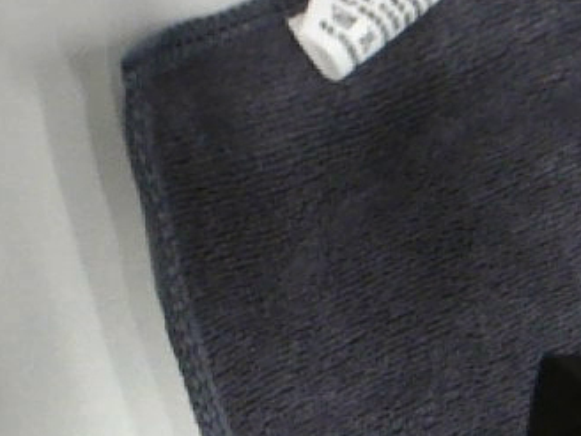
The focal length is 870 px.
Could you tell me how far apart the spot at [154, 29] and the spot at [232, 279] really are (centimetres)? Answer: around 4.8 centimetres
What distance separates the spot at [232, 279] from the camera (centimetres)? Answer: around 16.3 centimetres
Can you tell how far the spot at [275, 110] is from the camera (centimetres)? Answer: around 16.1 centimetres
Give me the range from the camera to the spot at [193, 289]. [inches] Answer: around 6.4 inches
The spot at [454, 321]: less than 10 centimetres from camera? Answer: no
